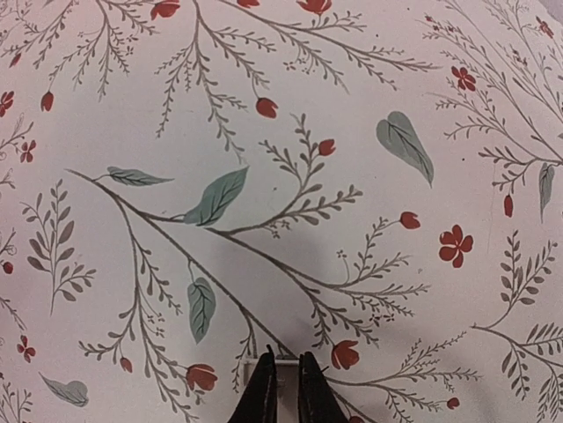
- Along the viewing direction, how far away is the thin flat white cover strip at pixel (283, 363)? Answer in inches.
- approx. 3.8 in
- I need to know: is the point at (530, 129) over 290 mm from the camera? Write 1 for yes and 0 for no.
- 0
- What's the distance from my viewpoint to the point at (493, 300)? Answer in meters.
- approx. 0.103 m
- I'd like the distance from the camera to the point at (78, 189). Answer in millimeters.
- approx. 104 mm
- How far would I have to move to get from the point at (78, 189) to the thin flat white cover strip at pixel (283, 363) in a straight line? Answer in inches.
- approx. 4.2 in
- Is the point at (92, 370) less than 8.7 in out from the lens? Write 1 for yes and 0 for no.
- 1
